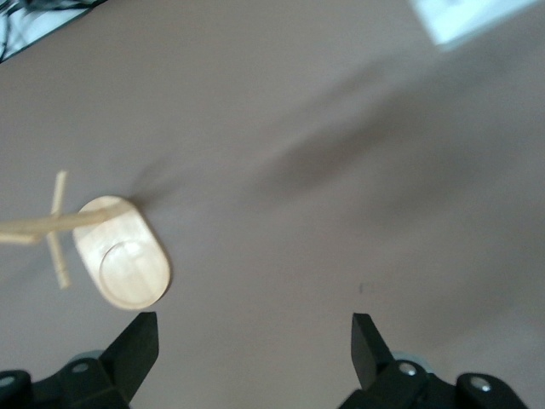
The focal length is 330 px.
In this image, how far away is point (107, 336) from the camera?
62.2cm

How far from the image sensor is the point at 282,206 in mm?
604

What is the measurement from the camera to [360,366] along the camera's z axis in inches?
5.34

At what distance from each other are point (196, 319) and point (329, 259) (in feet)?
0.894

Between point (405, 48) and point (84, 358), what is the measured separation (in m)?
0.655

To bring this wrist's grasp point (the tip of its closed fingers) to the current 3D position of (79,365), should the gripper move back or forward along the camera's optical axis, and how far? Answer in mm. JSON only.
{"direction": "back", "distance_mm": 60}

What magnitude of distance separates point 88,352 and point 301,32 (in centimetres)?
71.4

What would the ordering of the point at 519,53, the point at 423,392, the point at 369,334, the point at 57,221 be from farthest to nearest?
the point at 519,53
the point at 57,221
the point at 369,334
the point at 423,392

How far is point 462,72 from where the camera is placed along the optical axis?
0.587 m

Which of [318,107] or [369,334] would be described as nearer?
[369,334]

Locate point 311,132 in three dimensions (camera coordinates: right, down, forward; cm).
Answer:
(6.5, -13.7, 59.7)

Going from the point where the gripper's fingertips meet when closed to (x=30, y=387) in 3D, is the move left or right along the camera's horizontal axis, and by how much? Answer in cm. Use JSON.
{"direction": "left", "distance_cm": 6.5}

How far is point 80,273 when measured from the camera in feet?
2.022

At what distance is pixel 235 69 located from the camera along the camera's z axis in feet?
1.941

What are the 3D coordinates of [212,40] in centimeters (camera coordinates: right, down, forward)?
(-11.3, -30.1, 58.9)

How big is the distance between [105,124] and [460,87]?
2.123 feet

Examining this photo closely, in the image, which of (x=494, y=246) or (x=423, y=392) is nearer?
(x=423, y=392)

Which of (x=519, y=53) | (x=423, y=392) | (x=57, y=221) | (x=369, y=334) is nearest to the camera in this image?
(x=423, y=392)

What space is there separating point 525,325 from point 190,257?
639mm

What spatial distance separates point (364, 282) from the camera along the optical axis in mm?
610

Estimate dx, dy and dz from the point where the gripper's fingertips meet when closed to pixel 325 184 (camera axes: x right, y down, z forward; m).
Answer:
(0.102, -0.105, 0.437)

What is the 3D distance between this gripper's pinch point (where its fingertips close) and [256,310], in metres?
0.470

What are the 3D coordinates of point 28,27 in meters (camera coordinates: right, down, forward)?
(-0.442, -0.323, 0.589)

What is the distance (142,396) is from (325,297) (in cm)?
40.0

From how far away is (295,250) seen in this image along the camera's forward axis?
1.996ft

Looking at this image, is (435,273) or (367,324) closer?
(367,324)

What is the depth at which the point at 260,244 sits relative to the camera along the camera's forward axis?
0.609 m
